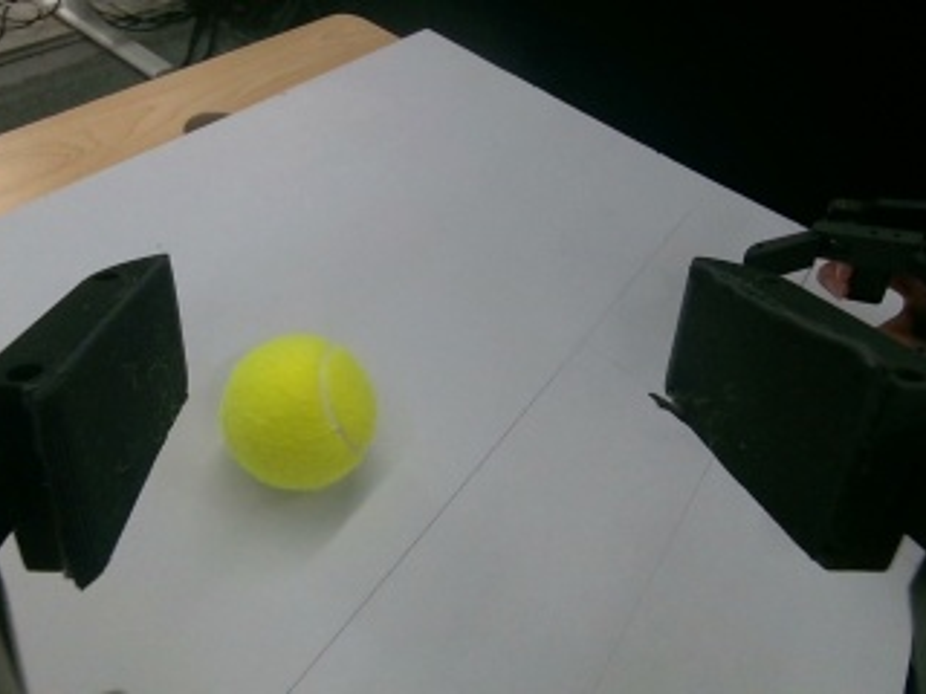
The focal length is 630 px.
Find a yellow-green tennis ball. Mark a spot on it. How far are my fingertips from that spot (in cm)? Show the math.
Where the fingertips would meet: pixel (415, 319), depth ≈ 10.8 cm
Yellow-green tennis ball: pixel (299, 391), depth ≈ 24.5 cm
Ahead = object depth − fingertip depth = 24.5 − 10.8 = 13.7 cm
Right of the fingertips ≈ -3.9 cm
Down from the fingertips ≈ 2.2 cm
Total distance = √(ahead² + right² + down²) = √(13.7² + (-3.9)² + 2.2²) = 14.4 cm
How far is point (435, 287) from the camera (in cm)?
38.3
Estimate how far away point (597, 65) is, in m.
1.05
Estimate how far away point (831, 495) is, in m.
0.07
